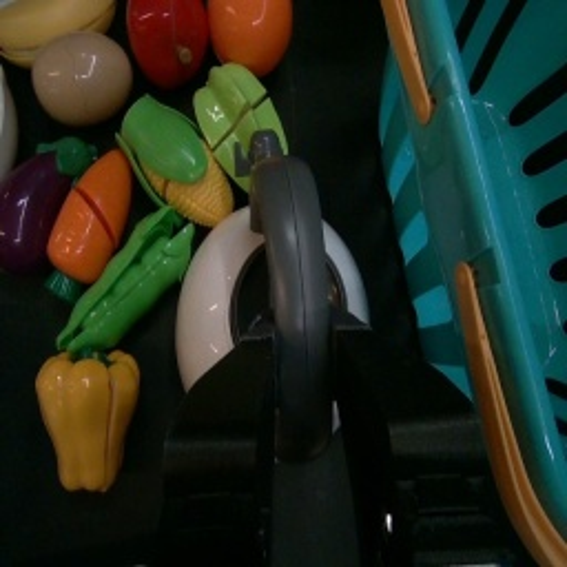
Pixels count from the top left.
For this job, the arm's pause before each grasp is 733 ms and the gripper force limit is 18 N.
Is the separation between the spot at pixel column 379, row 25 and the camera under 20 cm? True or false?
False
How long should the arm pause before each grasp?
733 ms
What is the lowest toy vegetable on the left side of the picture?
A yellow bell pepper
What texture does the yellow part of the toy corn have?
It is covered in small raised bumps that look like kernels.
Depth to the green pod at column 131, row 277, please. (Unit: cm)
The range from the camera to the green pod at column 131, row 277 is 20.0 cm.
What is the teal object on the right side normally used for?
It is a basket used for holding and carrying things.
